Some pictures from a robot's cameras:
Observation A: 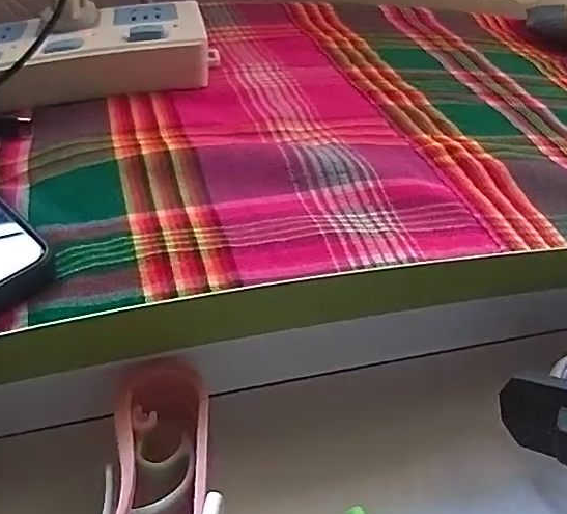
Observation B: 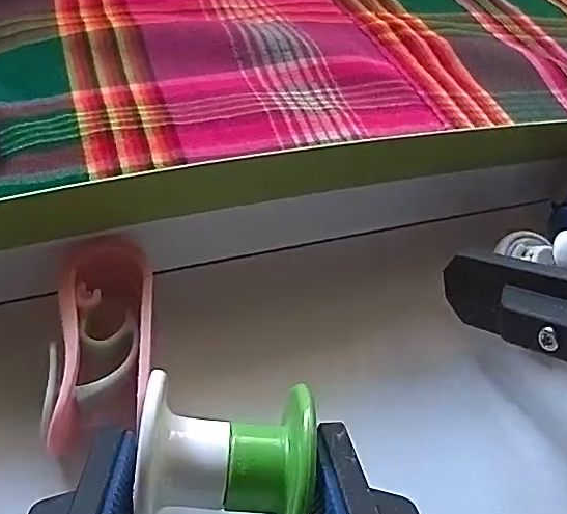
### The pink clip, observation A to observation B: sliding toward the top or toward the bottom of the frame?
toward the top

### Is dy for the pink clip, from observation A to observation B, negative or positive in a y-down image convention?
negative

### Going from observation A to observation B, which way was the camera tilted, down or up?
down

